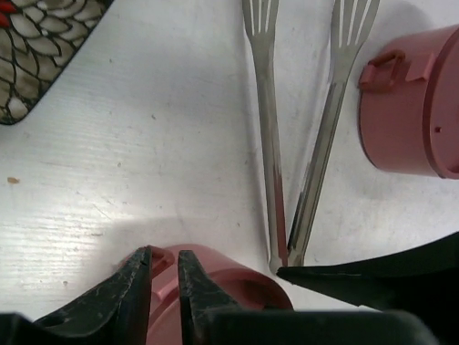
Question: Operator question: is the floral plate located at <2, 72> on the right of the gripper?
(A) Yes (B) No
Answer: B

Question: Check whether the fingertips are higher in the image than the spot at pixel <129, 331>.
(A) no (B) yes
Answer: B

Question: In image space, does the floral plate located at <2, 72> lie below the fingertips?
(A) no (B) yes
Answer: A

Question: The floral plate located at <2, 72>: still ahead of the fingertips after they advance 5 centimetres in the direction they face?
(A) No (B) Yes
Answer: B

